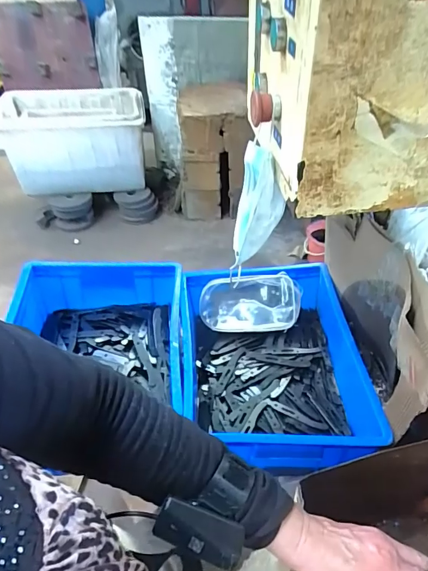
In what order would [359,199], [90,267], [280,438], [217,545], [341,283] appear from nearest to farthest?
[217,545], [359,199], [280,438], [341,283], [90,267]

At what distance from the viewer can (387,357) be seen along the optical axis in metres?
0.681

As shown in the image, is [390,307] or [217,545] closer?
[217,545]

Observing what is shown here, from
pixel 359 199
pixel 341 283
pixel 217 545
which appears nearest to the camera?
pixel 217 545

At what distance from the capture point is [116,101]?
2.215 meters

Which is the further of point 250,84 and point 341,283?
point 341,283

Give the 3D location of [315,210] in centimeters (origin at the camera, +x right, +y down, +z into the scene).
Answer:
(12.1, -8.6, 48.9)

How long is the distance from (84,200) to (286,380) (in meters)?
1.785

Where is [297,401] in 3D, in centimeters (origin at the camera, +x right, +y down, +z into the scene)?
(15.4, 21.3, 71.9)

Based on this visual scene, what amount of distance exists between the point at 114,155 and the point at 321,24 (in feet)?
6.075

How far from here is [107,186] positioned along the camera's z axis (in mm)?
2206

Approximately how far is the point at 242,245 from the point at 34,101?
1952 mm

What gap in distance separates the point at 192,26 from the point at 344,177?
1681 millimetres

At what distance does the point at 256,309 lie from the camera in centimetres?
80.8

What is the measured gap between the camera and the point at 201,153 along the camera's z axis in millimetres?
2016

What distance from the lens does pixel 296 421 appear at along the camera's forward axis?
673 millimetres

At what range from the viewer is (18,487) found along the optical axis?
216 mm

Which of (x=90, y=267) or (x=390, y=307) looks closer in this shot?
(x=390, y=307)

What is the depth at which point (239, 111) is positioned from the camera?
1.868 meters

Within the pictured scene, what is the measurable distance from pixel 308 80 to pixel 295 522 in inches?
16.14

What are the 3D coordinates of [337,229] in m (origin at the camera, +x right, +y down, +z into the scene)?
(0.206, -0.090, 0.683)

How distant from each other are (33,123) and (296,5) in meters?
2.053

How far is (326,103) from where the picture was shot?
0.419 m
